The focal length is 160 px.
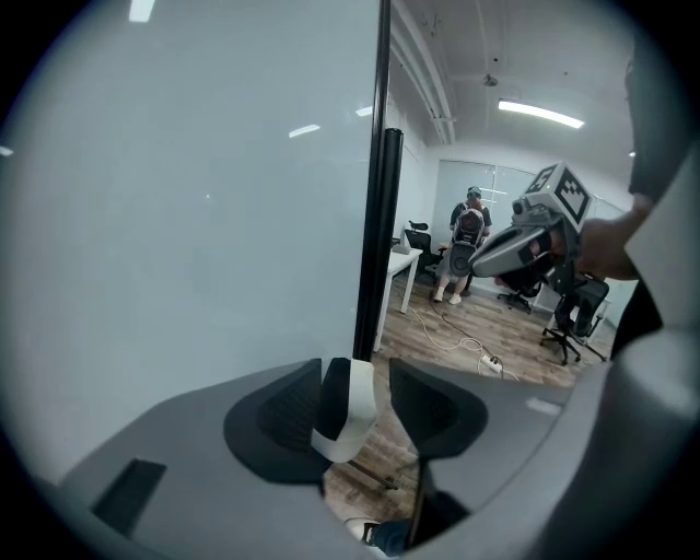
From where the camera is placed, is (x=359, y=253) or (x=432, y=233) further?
(x=432, y=233)

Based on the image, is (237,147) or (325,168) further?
(325,168)

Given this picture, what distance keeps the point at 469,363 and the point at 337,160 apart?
176.9 centimetres

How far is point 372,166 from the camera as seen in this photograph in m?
0.131

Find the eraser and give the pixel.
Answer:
[353, 411]

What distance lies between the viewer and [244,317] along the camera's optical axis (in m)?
0.075

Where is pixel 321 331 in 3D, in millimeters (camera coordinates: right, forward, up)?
(-26, 135, -44)

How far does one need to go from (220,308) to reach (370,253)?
0.137 meters

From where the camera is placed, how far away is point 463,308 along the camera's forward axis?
6.697 ft

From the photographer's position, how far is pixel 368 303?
190 mm

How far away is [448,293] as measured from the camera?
242.4 centimetres

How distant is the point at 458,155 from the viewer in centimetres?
238.2

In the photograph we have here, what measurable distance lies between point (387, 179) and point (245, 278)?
0.144m

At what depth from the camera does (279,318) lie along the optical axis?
9.5cm

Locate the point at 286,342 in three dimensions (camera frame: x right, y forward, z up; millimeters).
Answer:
(-45, 104, -43)

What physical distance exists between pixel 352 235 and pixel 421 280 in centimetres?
295.7

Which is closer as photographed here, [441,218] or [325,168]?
[325,168]

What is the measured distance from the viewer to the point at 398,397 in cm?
8.1
